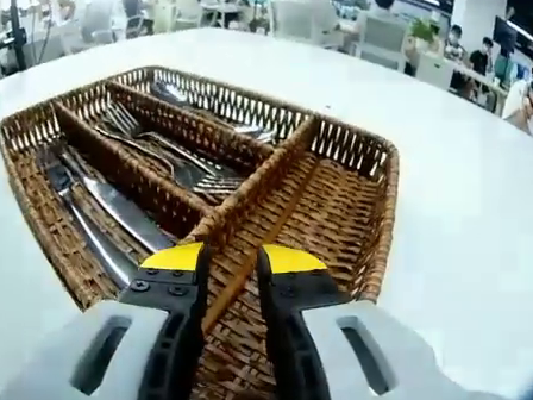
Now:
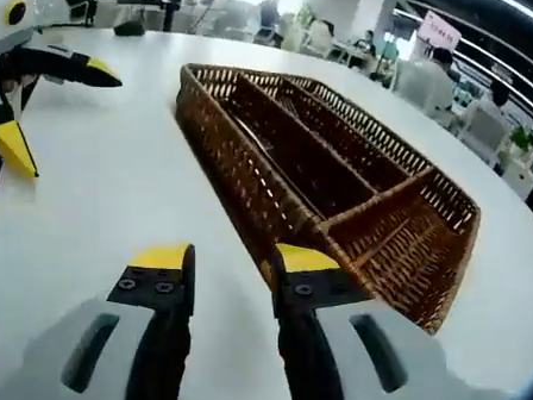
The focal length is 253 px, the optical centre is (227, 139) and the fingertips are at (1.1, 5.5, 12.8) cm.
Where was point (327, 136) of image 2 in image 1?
[169, 130]
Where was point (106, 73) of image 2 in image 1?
out of view
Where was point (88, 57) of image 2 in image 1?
out of view
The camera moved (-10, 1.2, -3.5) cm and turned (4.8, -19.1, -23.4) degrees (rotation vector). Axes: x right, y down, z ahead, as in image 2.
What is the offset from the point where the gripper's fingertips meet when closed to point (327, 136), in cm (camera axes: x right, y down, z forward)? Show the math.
In image 1: (169, 130)
Lens distortion: too large to triangulate
Depth by eye ≈ 30.8 cm
Right of the camera ≈ 12.9 cm
Down from the camera ≈ -0.3 cm
From the fingertips = (right, down, depth) - fingertips = (12.9, -0.3, 30.8) - (1.1, 5.5, 12.8) = (11.8, -5.8, 18.0) cm
Would the fingertips close on that exact spot? no
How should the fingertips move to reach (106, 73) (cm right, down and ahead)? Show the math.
In image 1: out of view, so can't triangulate
Depth by eye ≈ 24.9 cm
Right of the camera ≈ -13.3 cm
Down from the camera ≈ -7.2 cm
From the fingertips = (right, down, depth) - fingertips = (-13.3, -7.2, 24.9) - (1.1, 5.5, 12.8) = (-14.4, -12.7, 12.1) cm
Would the fingertips close on that exact spot? no
